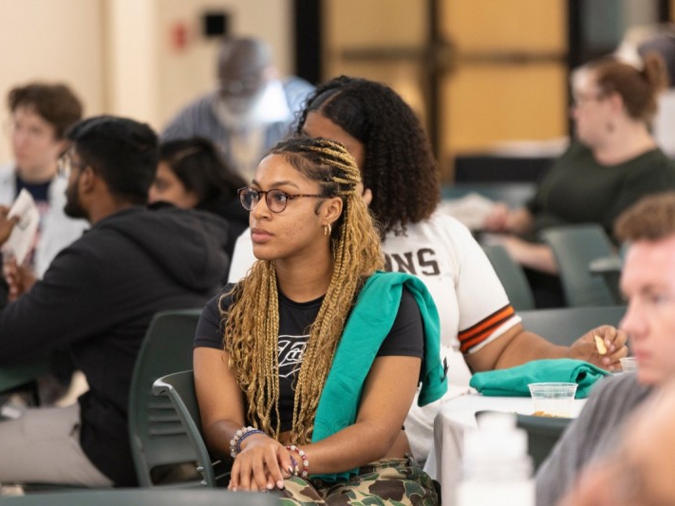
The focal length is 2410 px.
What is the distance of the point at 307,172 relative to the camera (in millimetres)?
4873

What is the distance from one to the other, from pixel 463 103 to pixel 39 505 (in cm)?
1975

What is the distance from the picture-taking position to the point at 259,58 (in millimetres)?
12552

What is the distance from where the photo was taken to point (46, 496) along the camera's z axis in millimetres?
3144

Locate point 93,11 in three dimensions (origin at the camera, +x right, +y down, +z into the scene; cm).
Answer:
(-176, -174, 1735)

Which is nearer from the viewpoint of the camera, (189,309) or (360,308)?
(360,308)

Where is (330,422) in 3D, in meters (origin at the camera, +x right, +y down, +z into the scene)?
(-0.01, 0.33, 4.61)

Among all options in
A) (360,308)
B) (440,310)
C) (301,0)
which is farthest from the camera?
(301,0)

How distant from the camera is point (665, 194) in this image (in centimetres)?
329

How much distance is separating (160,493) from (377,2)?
18.6 m

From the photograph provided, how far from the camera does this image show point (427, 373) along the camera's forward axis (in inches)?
190

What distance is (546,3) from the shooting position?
75.1ft

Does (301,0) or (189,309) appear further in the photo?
(301,0)

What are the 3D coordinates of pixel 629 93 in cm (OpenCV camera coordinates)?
(123, -67, 1013)

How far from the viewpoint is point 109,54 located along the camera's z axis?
17.6 meters

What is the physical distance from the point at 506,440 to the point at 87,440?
3.56 metres

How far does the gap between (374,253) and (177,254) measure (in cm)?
148

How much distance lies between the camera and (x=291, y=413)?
4.81 metres

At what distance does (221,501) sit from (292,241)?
6.08 feet

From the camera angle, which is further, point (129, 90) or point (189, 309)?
point (129, 90)

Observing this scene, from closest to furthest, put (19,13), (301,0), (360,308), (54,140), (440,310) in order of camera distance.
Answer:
(360,308), (440,310), (54,140), (19,13), (301,0)

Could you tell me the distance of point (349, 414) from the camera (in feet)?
15.2

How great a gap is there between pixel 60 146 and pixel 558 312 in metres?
3.49
